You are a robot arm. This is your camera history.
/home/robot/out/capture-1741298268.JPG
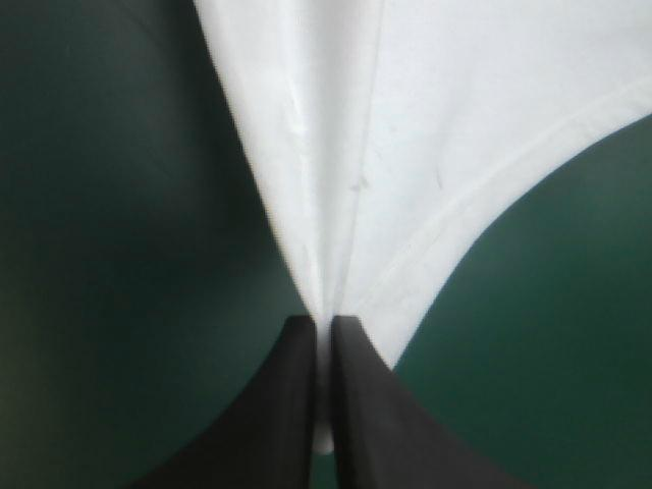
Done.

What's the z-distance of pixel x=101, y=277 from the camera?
0.253 m.
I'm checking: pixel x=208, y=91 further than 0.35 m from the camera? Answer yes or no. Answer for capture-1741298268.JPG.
No.
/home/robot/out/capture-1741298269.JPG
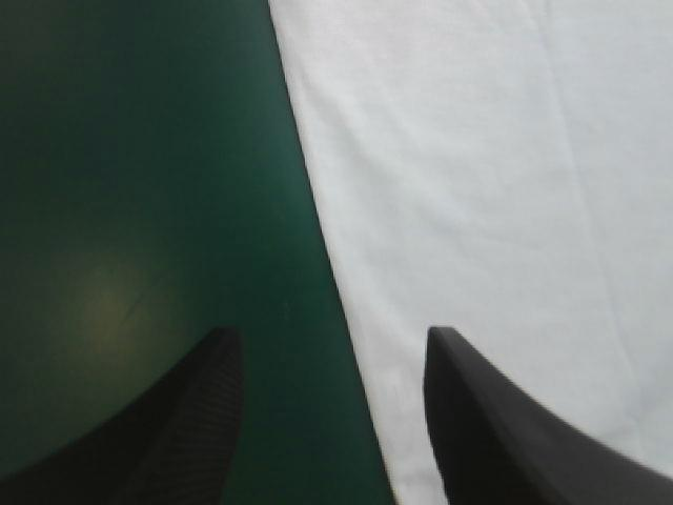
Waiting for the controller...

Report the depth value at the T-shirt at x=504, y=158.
0.249 m.
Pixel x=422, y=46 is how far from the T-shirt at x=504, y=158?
0.066 m.
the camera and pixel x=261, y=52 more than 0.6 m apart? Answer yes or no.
No.
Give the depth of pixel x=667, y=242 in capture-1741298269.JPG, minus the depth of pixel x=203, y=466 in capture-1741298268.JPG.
0.189 m.
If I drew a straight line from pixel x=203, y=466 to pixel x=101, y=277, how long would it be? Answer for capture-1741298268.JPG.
0.213 m.
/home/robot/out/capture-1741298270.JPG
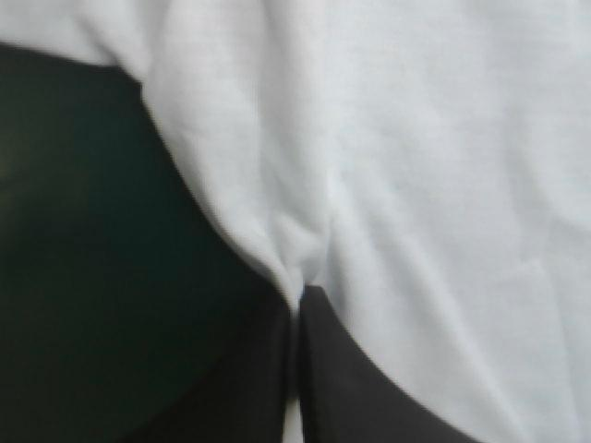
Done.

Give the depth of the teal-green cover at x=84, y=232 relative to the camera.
0.112 m.
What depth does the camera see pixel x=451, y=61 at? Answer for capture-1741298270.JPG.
0.114 m.
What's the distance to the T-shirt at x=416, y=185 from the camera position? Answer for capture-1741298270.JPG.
0.120 m.
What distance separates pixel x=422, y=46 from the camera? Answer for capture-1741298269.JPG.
0.247 m.
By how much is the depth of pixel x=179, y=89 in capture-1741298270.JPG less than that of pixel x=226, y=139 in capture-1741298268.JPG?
0.164 m.
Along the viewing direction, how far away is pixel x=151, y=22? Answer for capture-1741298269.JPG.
0.243 m.
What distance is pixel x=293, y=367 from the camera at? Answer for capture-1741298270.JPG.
0.113 m.
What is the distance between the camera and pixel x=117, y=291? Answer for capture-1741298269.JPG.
0.245 m.
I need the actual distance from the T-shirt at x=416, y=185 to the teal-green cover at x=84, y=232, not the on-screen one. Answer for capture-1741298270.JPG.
0.084 m.
